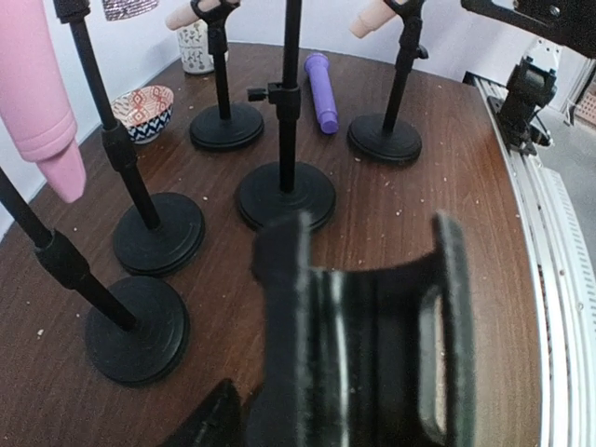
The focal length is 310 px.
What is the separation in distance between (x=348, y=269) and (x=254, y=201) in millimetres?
124

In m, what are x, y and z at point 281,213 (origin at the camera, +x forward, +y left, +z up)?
(0.327, 0.026, 0.020)

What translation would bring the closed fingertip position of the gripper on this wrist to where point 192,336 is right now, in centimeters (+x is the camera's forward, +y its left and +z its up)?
(16.9, 10.4, -4.1)

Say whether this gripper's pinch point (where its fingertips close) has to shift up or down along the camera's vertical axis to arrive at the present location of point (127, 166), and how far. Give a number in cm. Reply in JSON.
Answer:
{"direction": "up", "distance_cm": 10.9}

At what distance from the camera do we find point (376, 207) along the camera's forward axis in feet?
1.195

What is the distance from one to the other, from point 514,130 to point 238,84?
0.531 metres

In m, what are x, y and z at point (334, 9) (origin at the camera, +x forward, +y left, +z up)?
(0.621, -0.069, 0.536)

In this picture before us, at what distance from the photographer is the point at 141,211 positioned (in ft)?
0.920

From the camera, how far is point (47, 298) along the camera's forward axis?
0.872 feet

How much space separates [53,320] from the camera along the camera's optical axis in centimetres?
25.2

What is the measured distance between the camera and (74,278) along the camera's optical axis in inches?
6.31

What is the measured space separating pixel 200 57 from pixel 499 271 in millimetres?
619

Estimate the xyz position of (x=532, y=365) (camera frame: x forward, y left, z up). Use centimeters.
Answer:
(24.9, -23.6, -13.8)

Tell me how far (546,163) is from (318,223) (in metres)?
0.462

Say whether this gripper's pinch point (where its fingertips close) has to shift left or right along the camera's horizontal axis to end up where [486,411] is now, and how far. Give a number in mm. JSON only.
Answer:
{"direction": "right", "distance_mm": 166}

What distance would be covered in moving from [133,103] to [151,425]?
1.495 feet

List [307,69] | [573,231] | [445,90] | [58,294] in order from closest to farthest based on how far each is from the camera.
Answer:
1. [58,294]
2. [573,231]
3. [307,69]
4. [445,90]

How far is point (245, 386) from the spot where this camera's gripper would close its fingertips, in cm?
17.3

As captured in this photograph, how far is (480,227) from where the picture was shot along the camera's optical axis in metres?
0.355

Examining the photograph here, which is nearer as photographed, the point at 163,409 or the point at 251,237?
the point at 163,409

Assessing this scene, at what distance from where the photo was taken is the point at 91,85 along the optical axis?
16.8cm

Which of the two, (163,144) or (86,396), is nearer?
(86,396)

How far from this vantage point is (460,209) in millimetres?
370

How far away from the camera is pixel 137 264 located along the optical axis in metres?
0.284

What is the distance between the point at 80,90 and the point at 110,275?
1.232ft

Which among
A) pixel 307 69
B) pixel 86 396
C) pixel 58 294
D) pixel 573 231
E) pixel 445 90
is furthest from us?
pixel 445 90

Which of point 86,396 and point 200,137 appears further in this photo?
point 200,137
